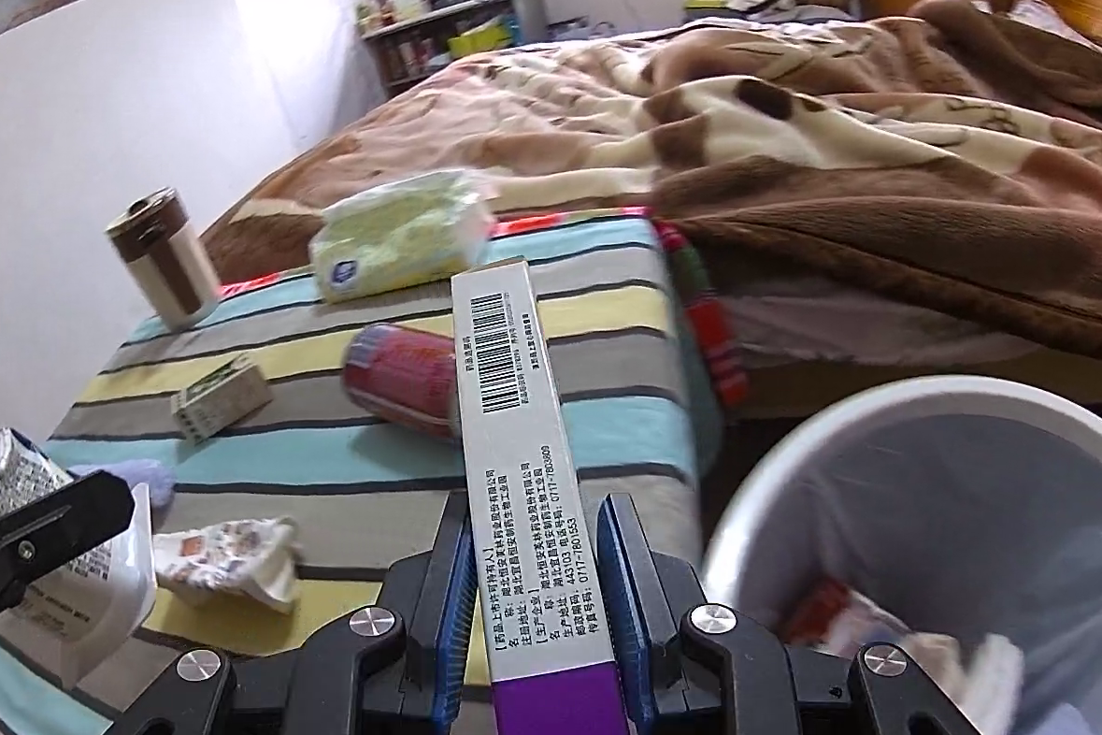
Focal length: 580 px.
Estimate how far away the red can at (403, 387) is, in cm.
28.4
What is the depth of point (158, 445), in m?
0.36
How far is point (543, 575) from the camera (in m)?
0.10
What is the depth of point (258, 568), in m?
0.22
